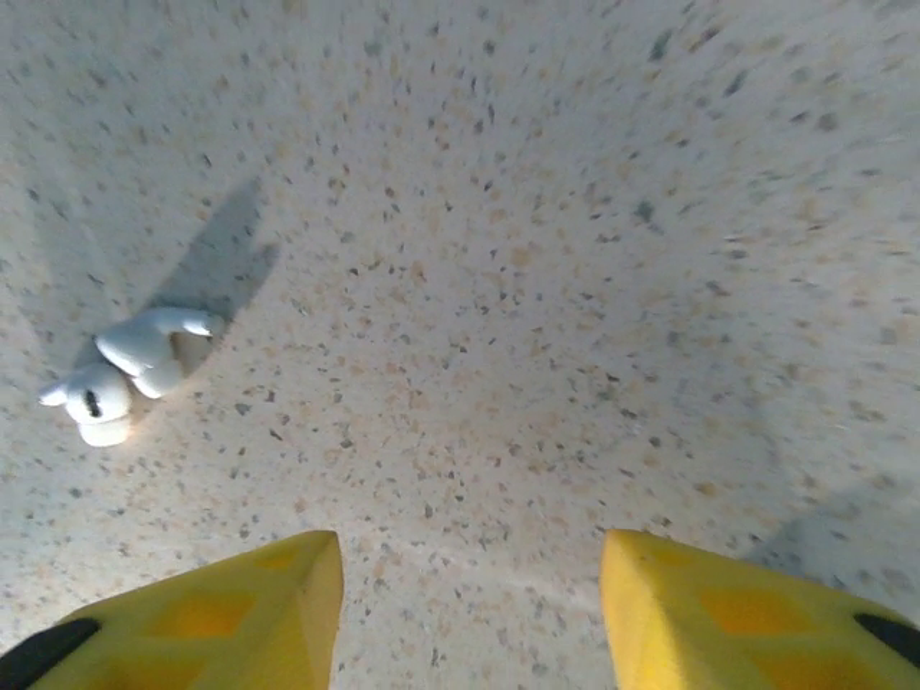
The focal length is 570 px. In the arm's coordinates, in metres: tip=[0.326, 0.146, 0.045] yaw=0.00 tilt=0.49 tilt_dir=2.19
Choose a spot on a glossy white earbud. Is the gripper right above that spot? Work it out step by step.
Glossy white earbud: at (94, 394)
Spot straight below the gripper: (516, 492)
Gap right in the image: about -0.111 m
Gap up in the image: about 0.020 m
Image right, in the arm's axes = (cos(yaw), sin(yaw)) = (cos(0.00), sin(0.00)) = (1.000, 0.000)
Image up, in the arm's axes = (-sin(yaw), cos(yaw)) = (0.000, 1.000)
Move = gap right * image right + gap up * image up = -0.111 * (1.000, 0.000) + 0.020 * (0.000, 1.000) = (-0.111, 0.020) m
New position = tip + move = (0.326, 0.146) + (-0.111, 0.020) = (0.215, 0.166) m
Length of the move = sqrt((-0.111)^2 + 0.020^2) = 0.113 m
Lined up (within 0.02 m)? 0.113 >= 0.02, so no
